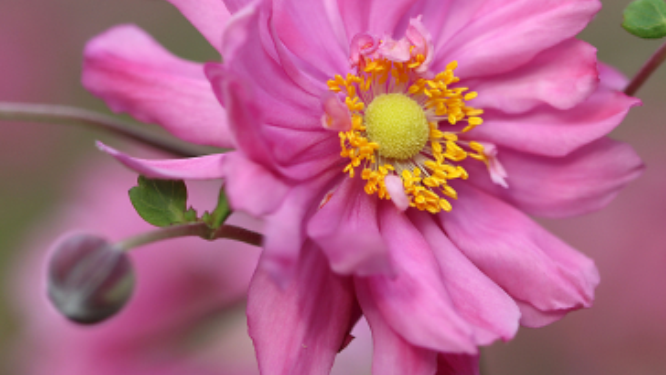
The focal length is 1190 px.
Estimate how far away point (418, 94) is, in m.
0.155
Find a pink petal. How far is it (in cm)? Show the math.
Position in the image: (564, 178)
Edge pixels: (472, 183), (643, 169)
Size in the image = √((643 - 472)² + (183 - 169)²) = 172 px
Physical size ≈ 2.2 cm
Depth = focal length · physical size / size in the image = 1190 · 2.2 / 172 = 15.2 cm
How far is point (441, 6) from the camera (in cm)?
15.5
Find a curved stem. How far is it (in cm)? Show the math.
Position in the image: (193, 231)
Edge pixels: (118, 244), (258, 233)
Size in the image = √((258 - 118)² + (244 - 233)²) = 140 px
Physical size ≈ 1.6 cm
Depth = focal length · physical size / size in the image = 1190 · 1.6 / 140 = 13.6 cm
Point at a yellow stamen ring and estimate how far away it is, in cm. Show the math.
Position in the image: (407, 130)
Edge pixels: (361, 61), (454, 198)
Size in the image = √((454 - 361)² + (198 - 61)²) = 166 px
Physical size ≈ 2.1 cm
Depth = focal length · physical size / size in the image = 1190 · 2.1 / 166 = 15.1 cm
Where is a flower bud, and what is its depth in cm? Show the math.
Position in the image: (88, 278)
Edge pixels: (64, 238), (112, 315)
Size in the image = √((112 - 64)² + (315 - 238)²) = 91 px
Physical size ≈ 1.1 cm
Depth = focal length · physical size / size in the image = 1190 · 1.1 / 91 = 14.4 cm
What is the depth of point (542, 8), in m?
0.144
